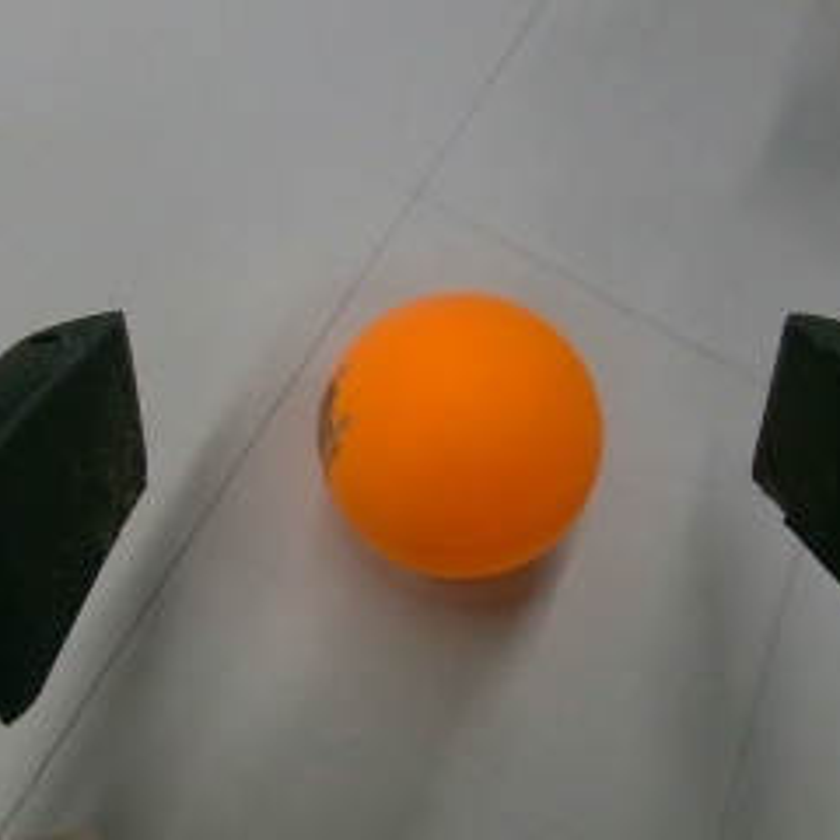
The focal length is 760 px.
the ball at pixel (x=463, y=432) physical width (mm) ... 37
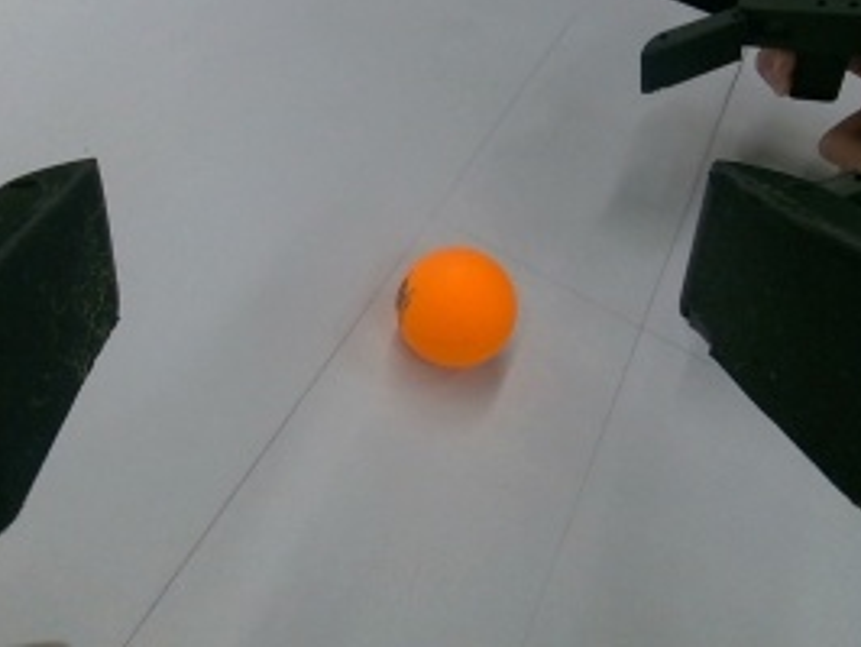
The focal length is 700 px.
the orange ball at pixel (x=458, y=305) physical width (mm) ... 38
